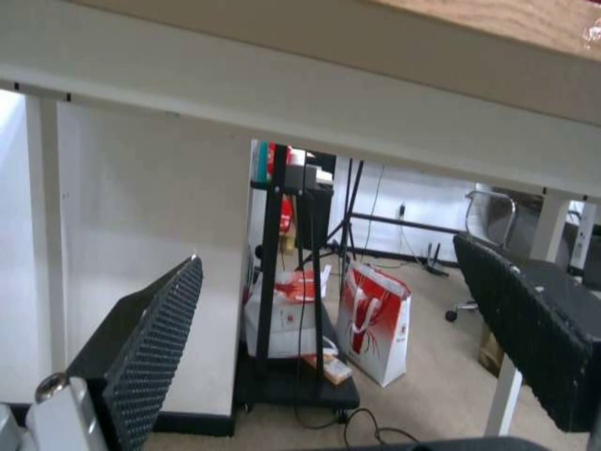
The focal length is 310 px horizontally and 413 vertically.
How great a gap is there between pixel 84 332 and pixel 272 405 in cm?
58.4

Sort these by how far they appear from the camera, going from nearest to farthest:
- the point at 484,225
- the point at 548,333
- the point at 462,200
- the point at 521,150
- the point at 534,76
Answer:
the point at 548,333
the point at 534,76
the point at 521,150
the point at 484,225
the point at 462,200

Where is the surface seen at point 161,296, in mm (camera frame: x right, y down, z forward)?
(-43, 15, 93)

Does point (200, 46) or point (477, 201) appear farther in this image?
point (477, 201)

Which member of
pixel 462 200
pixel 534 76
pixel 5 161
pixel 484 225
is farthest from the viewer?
pixel 462 200

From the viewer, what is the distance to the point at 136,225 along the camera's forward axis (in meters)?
0.771

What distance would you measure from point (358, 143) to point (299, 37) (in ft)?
0.259

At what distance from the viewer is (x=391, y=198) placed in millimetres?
2968

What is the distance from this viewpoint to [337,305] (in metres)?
1.868

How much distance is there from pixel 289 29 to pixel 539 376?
177mm

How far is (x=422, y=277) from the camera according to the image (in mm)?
2703

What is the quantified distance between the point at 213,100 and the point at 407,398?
1213mm

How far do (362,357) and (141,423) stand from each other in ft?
4.248

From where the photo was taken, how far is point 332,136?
241mm

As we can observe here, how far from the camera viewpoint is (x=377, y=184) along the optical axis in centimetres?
292.6

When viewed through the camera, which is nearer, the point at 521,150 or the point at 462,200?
the point at 521,150

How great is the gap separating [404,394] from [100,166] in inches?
46.64

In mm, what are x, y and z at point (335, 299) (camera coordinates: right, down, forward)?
(230, 316, 1945)

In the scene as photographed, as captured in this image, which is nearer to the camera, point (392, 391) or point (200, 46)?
point (200, 46)

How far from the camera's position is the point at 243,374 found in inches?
40.04

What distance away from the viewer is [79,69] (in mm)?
212

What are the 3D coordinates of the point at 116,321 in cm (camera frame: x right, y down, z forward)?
(-5.2, 1.9, 8.6)

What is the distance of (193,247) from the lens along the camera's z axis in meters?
0.797
